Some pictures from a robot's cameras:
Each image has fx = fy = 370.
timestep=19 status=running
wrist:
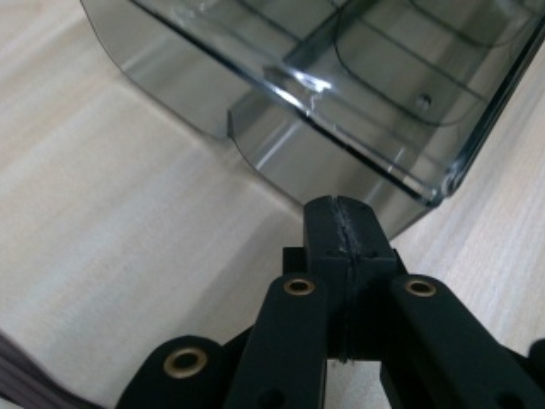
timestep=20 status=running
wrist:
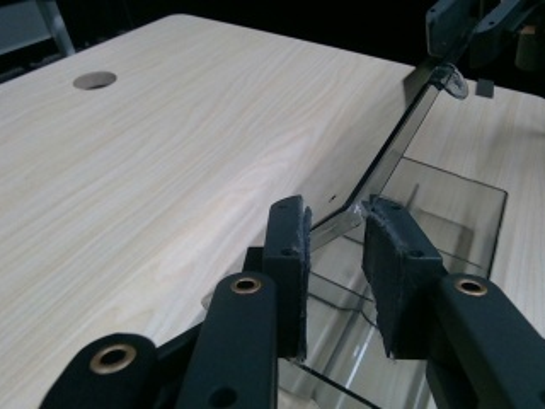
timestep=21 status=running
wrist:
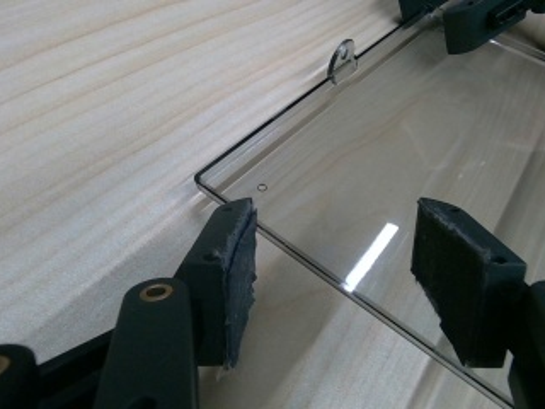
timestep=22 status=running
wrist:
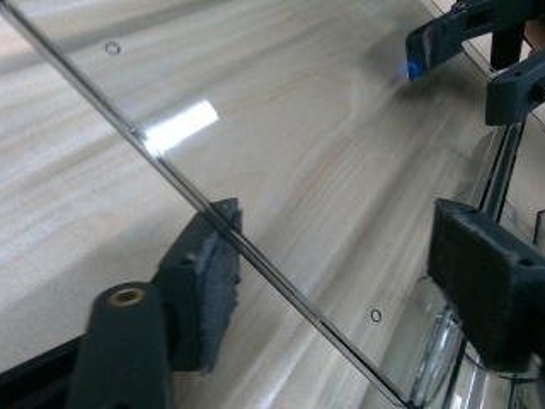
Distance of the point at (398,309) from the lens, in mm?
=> It's about 149 millimetres away.
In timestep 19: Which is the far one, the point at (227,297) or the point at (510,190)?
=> That's the point at (510,190).
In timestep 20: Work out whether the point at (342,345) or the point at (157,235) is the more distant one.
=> The point at (157,235) is farther.
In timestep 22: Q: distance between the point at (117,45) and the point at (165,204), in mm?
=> Roughly 67 millimetres in a straight line.
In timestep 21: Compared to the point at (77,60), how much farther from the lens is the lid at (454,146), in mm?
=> 33 millimetres more distance.
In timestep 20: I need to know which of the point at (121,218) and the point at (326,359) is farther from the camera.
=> I think the point at (121,218).
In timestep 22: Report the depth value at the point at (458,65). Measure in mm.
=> Roughly 278 millimetres from the viewpoint.
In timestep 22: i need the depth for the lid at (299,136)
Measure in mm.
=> Somewhere near 166 millimetres.
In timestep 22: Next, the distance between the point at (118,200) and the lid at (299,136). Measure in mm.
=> I get 81 millimetres.
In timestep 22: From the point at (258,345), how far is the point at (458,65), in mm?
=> It comes to 269 millimetres.
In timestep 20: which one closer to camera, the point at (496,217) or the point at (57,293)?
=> Going with the point at (57,293).
